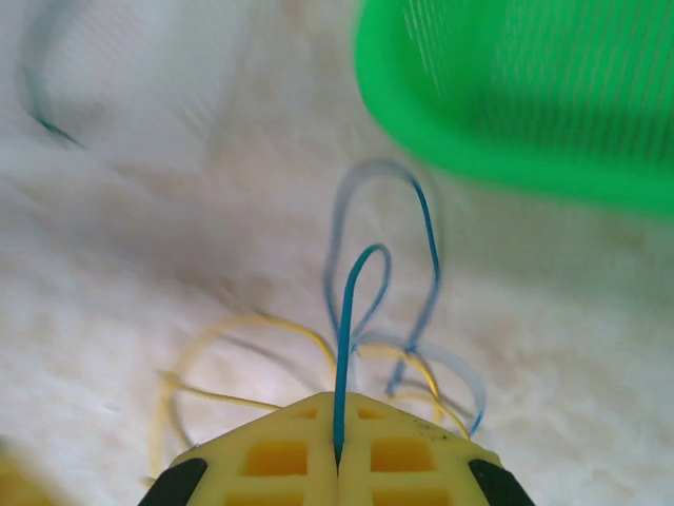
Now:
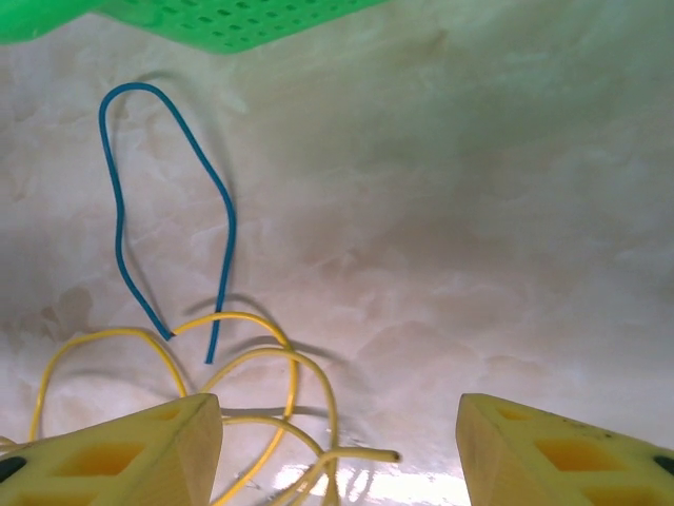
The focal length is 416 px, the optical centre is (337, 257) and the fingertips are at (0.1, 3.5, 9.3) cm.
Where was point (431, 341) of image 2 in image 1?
[553, 438]
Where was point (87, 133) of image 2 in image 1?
[326, 167]
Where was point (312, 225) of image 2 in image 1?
[493, 319]
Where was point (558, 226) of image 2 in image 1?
out of view
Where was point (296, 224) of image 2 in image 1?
[481, 313]
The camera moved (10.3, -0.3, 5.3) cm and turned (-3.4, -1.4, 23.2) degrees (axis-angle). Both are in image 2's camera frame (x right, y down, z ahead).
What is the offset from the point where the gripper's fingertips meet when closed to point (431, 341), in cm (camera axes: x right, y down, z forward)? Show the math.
Same point in image 1: (553, 438)
Lens distortion: small
With the camera's turn undone = (553, 438) rotated by (3.4, 1.4, -23.2) degrees = (611, 312)
Disparity in x = 611 − 431 = 180 px
Pixels from centre = 611 − 337 = 274 px
Depth = (focal length × move right − pixels from centre × move ahead) ÷ disparity = (416 × 10.3 − 274 × 5.3) ÷ 180 = (4284.8 − 1452.2) ÷ 180 = 2832.6 ÷ 180 = 15.7 cm
Right of the camera = (x − centre x) × depth ÷ focal length = (431 − 337) × 15.7 ÷ 416 = 3.5 cm
Down from the camera = (y − centre y) × depth ÷ focal length = (341 − 257) × 15.7 ÷ 416 = 3.2 cm
From the fingertips = (right, down, depth) − fingertips = (3.5, 3.2, 15.7) − (0.1, 3.5, 9.3) = (3.4, -0.3, 6.4) cm
Is that point where the fingertips would close? no
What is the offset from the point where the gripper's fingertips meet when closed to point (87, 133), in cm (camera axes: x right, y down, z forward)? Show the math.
Same point in image 1: (326, 167)
Lens distortion: small
With the camera's turn undone = (326, 167) rotated by (3.4, 1.4, -23.2) degrees = (296, 151)
Disparity in x = 296 − 87 = 209 px
Pixels from centre = 296 − 337 = -41 px
Depth = (focal length × move right − pixels from centre × move ahead) ÷ disparity = (416 × 10.3 − (-41) × 5.3) ÷ 209 = (4284.8 − (-217.3)) ÷ 209 = 4502.1 ÷ 209 = 21.5 cm
Right of the camera ≈ -13.1 cm
Down from the camera ≈ -6.5 cm
From the fingertips = (right, down, depth) − fingertips = (-13.1, -6.5, 21.5) − (0.1, 3.5, 9.3) = (-13.2, -10.0, 12.2) cm
Is that point where the fingertips would close? no
